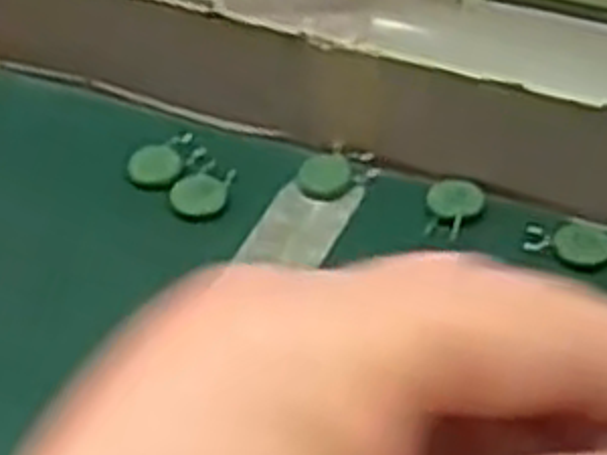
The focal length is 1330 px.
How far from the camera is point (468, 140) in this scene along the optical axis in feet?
1.37

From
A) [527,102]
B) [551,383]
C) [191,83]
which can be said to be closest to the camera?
[551,383]

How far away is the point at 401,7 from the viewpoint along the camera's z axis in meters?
0.68

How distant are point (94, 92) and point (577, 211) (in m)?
0.17

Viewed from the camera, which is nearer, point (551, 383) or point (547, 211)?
point (551, 383)

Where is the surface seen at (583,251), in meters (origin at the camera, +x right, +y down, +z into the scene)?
(0.083, 0.007, 0.398)

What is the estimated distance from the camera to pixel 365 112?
42.4cm

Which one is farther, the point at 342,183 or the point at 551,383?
the point at 342,183

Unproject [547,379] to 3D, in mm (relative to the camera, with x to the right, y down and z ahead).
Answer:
(33, 21, 180)

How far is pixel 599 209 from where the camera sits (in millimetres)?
409

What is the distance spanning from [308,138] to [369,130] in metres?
0.02

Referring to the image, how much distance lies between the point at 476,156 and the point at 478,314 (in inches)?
9.80

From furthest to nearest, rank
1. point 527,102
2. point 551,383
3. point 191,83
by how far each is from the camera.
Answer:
point 191,83 > point 527,102 > point 551,383

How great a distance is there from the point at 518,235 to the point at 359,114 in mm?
65

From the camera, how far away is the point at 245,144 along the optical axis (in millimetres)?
437

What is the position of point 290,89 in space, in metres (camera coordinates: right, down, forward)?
(-0.004, -0.043, 0.423)

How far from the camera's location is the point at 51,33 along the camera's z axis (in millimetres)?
464

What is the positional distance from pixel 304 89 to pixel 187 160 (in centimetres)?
4.5

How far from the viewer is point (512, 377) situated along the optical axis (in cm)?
17.8

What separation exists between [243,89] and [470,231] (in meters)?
0.09

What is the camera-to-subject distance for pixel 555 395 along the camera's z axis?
0.18m

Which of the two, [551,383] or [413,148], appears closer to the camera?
[551,383]

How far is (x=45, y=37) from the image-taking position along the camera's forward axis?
0.47 metres
